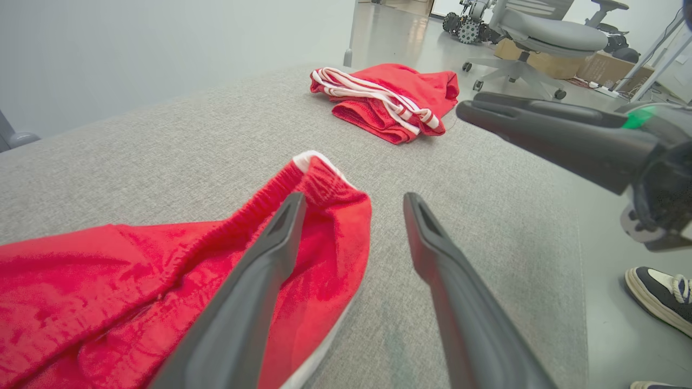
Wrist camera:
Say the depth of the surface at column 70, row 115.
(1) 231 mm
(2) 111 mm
1
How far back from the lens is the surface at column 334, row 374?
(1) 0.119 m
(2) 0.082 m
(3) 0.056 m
1
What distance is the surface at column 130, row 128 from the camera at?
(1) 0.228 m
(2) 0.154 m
1
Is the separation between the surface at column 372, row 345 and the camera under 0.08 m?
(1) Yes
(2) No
2
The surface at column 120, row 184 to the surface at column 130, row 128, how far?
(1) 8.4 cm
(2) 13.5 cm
1
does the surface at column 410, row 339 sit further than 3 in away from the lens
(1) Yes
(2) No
1
